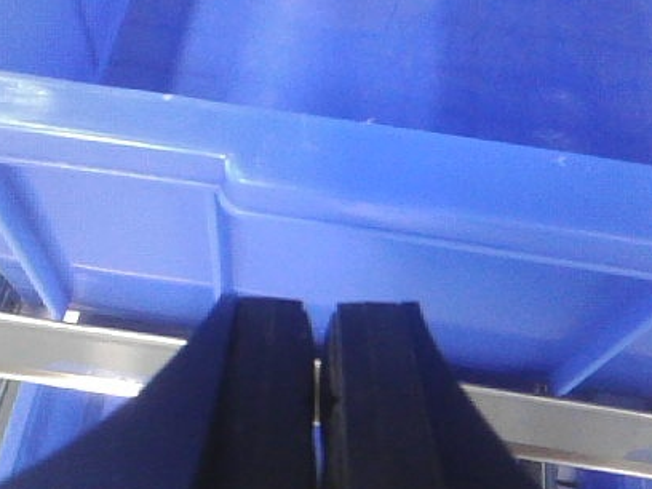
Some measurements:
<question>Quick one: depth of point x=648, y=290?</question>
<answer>0.240 m</answer>
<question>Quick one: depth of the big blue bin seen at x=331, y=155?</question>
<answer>0.189 m</answer>
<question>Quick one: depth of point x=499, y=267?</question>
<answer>0.241 m</answer>
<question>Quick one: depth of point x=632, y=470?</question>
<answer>0.384 m</answer>
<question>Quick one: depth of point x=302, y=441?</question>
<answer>0.091 m</answer>
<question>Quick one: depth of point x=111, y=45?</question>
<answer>0.395 m</answer>
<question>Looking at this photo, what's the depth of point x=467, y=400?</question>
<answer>0.096 m</answer>
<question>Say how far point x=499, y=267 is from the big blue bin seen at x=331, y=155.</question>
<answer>0.078 m</answer>
